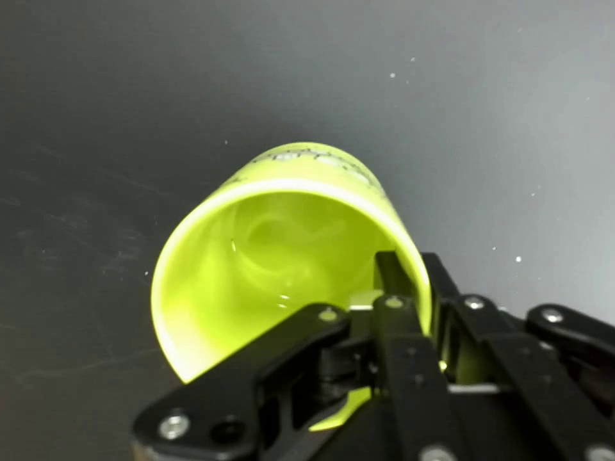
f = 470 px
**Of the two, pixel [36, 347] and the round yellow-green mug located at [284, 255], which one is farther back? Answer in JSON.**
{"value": "pixel [36, 347]"}

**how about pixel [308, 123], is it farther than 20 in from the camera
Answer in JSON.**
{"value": false}

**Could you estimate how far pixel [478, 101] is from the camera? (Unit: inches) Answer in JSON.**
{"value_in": 9.5}

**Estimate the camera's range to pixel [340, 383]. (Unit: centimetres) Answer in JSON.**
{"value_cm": 12.3}

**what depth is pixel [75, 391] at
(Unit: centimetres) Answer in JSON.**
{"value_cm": 29.2}

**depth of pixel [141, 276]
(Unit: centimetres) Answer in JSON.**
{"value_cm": 27.5}

